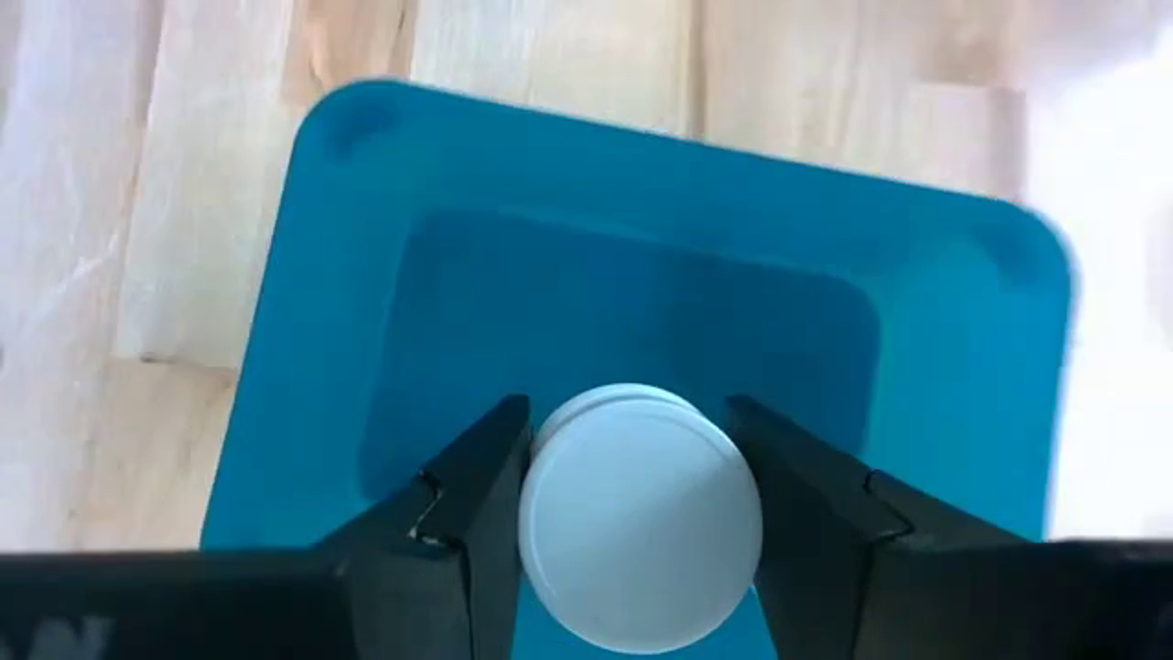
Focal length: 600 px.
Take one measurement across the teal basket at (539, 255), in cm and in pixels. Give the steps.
Real span ≈ 18.7 cm
Opposite edges: (255, 315), (1067, 315)
Span in the image = 1067 - 255 = 812 px
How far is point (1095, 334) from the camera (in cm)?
20.8
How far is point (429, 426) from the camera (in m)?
0.196
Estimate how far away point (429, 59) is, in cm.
20.7
